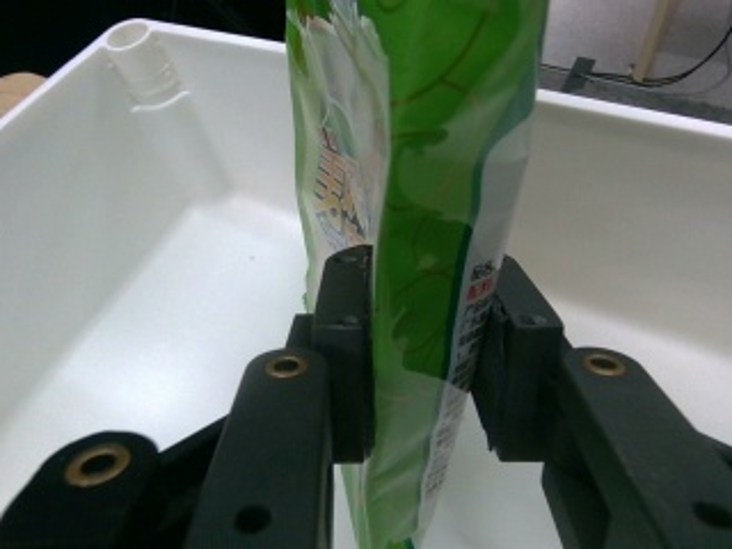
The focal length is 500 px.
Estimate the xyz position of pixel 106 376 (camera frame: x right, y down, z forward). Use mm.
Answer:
(-102, 40, 201)

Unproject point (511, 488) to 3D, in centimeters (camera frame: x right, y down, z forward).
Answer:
(4.5, 6.6, 15.1)

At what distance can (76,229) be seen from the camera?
0.19 meters

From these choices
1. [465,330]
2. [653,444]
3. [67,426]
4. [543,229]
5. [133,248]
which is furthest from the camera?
[133,248]

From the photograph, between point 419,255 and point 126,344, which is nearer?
point 419,255

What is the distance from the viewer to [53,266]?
0.19 meters

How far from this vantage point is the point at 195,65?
0.19m

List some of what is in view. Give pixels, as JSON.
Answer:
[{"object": "green packet", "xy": [419, 172]}]

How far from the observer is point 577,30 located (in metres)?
1.40

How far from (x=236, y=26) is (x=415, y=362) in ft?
4.59

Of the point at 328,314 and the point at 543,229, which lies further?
the point at 543,229

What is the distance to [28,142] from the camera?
0.557 ft

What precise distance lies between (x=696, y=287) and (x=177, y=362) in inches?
7.31

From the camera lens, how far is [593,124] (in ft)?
0.42

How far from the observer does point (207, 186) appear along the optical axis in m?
0.23

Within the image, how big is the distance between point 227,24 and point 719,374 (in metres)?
1.38

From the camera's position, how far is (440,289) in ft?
0.23
